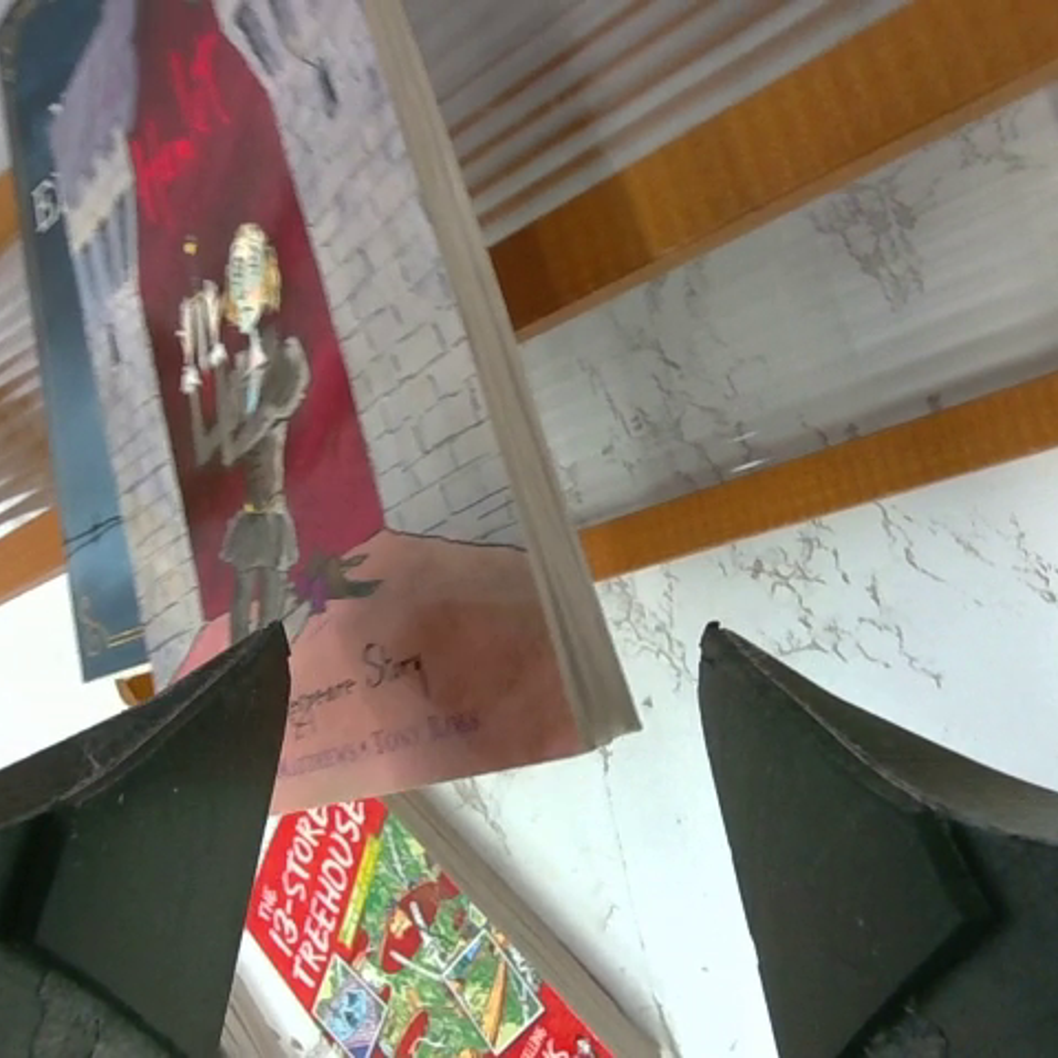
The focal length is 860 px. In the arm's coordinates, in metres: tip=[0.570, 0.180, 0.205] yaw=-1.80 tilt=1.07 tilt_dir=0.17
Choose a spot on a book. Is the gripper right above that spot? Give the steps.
Book: pixel (333, 463)
Where the gripper would land: (492, 650)
Offset right in the image ≈ -0.033 m
Offset up in the image ≈ 0.034 m
Image right, in the arm's axes = (cos(yaw), sin(yaw)) = (cos(-1.80), sin(-1.80)) = (-0.227, -0.974)
Image up, in the arm's axes = (-sin(yaw), cos(yaw)) = (0.974, -0.227)
Move = offset right * image right + offset up * image up = -0.033 * (-0.227, -0.974) + 0.034 * (0.974, -0.227) = (0.041, 0.024) m
Goal = tip + move = (0.570, 0.180) + (0.041, 0.024) = (0.611, 0.204) m
Length of the move = sqrt(0.041^2 + 0.024^2) = 0.048 m
Lined up (within 0.02 m)? 0.048 >= 0.02, so no
